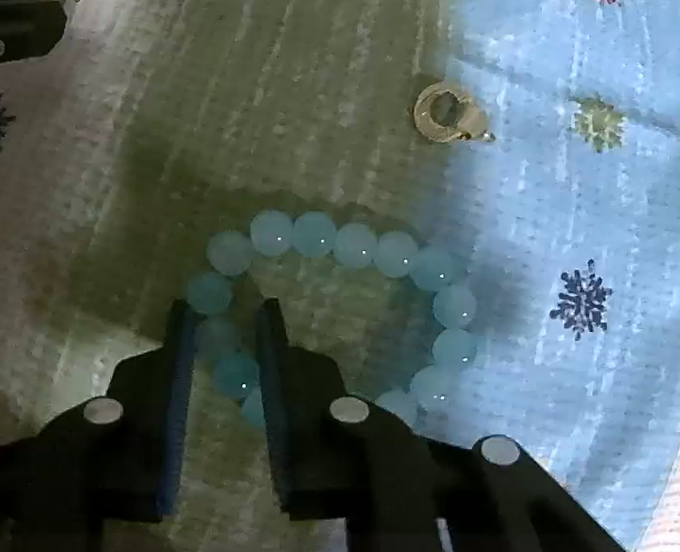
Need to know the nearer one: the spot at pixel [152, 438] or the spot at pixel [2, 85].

the spot at pixel [152, 438]

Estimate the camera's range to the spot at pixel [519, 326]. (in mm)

134 mm

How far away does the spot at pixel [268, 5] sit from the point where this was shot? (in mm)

132 mm

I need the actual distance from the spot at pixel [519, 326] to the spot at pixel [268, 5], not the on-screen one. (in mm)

119 mm

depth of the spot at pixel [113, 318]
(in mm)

120 mm

